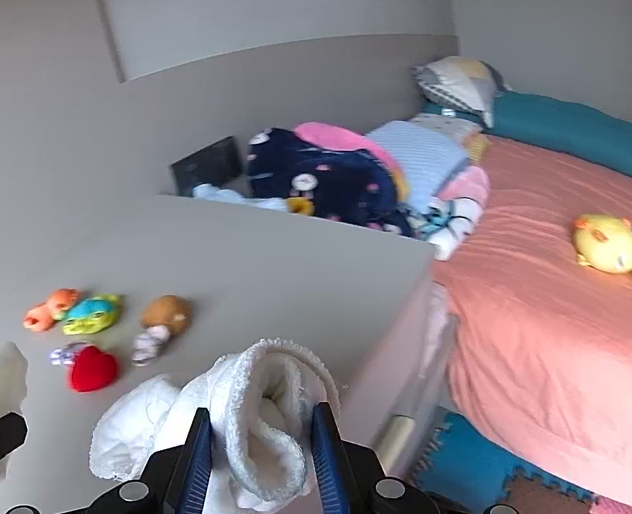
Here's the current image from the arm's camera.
**What distance is there between the spot at (x=66, y=439) and the table at (x=261, y=251)?**
28.4 cm.

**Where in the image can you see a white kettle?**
Not found.

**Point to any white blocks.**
Not in view.

